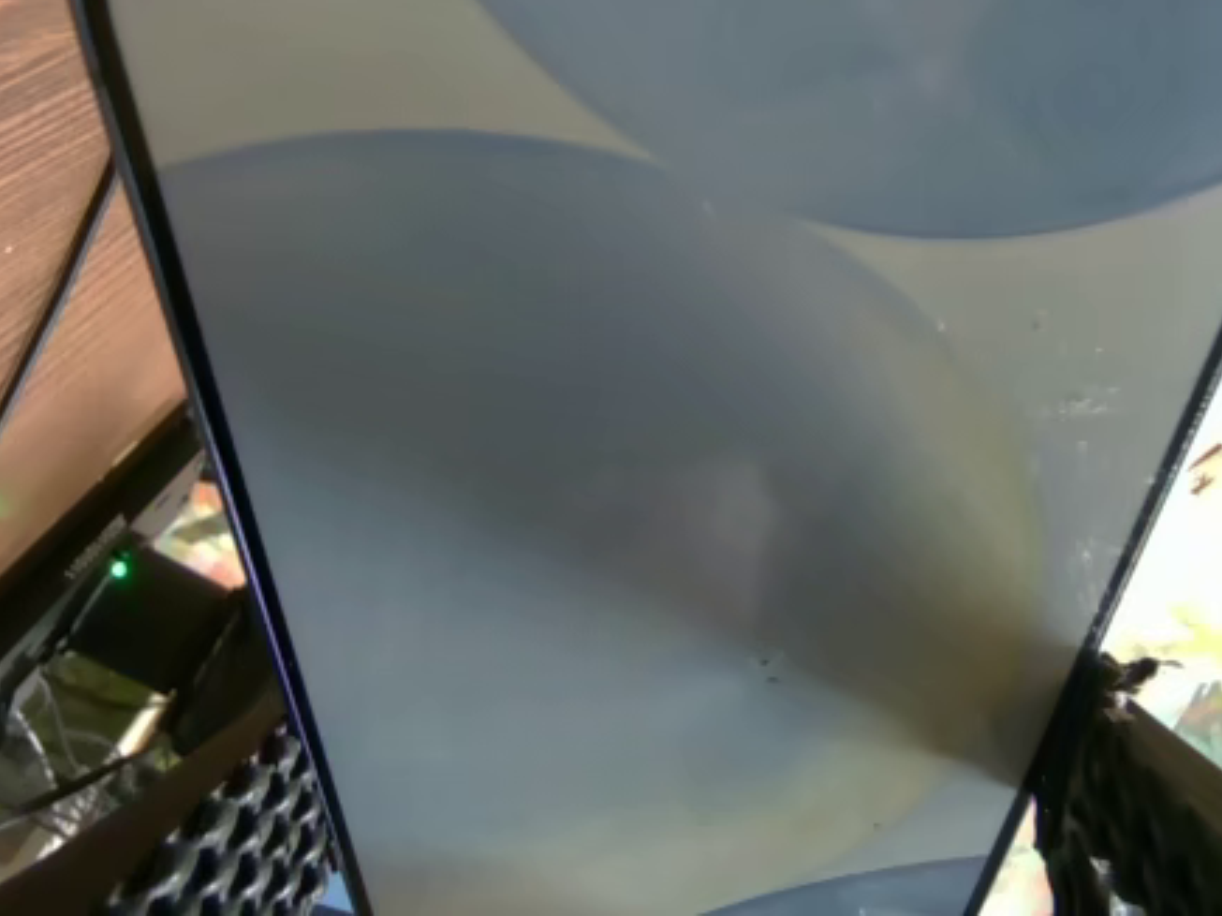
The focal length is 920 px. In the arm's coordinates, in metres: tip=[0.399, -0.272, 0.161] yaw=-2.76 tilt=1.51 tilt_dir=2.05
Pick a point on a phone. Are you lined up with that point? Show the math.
Phone: at (714, 229)
Where the gripper would land, going straight down: (642, 736)
Offset right in the image ≈ 0.048 m
Offset up in the image ≈ 0.011 m
Image right, in the arm's axes = (cos(yaw), sin(yaw)) = (cos(-2.76), sin(-2.76)) = (-0.928, -0.372)
Image up, in the arm's axes = (-sin(yaw), cos(yaw)) = (0.372, -0.928)
Move = offset right * image right + offset up * image up = 0.048 * (-0.928, -0.372) + 0.011 * (0.372, -0.928) = (-0.040, -0.028) m
New position = tip + move = (0.399, -0.272) + (-0.040, -0.028) = (0.359, -0.300) m
Distance to move = sqrt((-0.040)^2 + (-0.028)^2) = 0.049 m
Lined up (within 0.02 m)? 0.049 >= 0.02, so no
